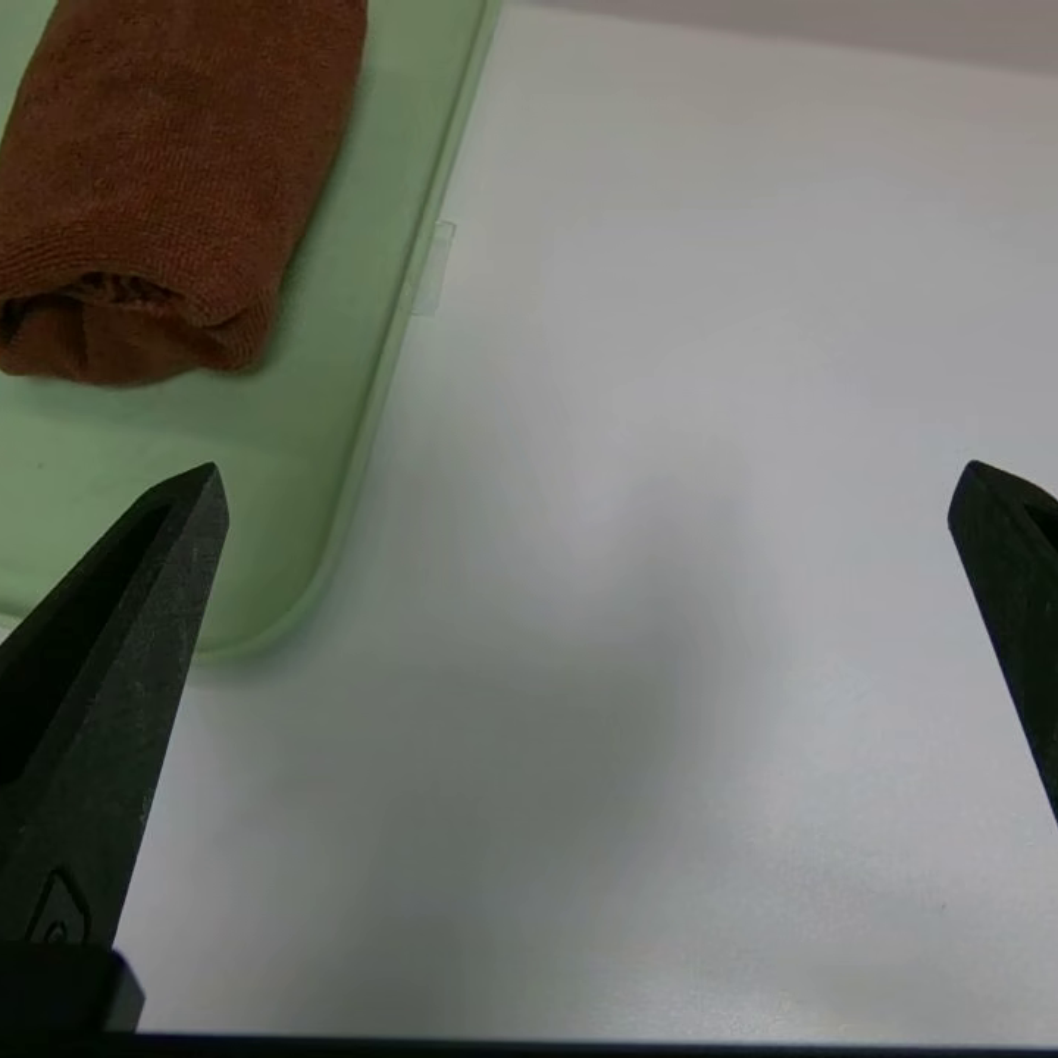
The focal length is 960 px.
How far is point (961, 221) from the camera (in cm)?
26.6
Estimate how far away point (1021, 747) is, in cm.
22.1
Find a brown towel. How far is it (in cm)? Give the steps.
Pixel: (184, 93)
Opposite edges: (6, 129), (304, 223)
Span in the image = √((304 - 6)² + (223 - 129)²) = 312 px
Actual span ≈ 7.2 cm
Distance = focal length · actual span / span in the image = 960 · 7.2 / 312 = 22.2 cm
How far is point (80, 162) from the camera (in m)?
0.204
